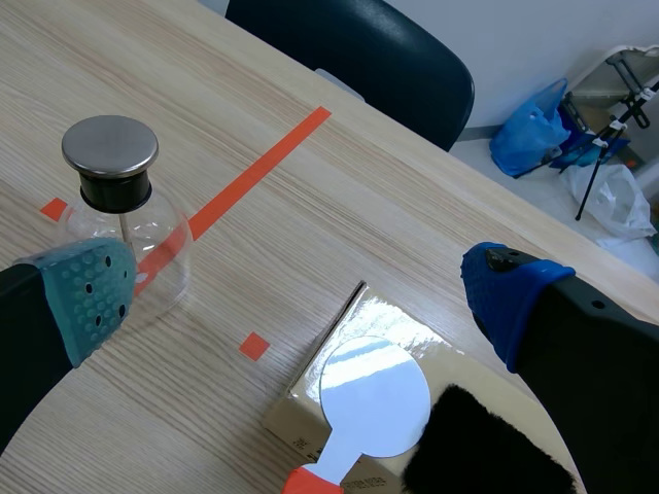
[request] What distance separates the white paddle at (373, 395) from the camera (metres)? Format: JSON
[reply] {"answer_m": 0.238}
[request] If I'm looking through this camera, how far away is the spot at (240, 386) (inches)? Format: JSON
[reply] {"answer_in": 12.6}
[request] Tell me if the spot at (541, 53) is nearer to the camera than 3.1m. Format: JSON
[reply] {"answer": true}
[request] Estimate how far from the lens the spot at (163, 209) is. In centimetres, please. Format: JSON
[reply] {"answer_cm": 27.7}
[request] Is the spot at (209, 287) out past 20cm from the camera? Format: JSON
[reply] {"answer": true}
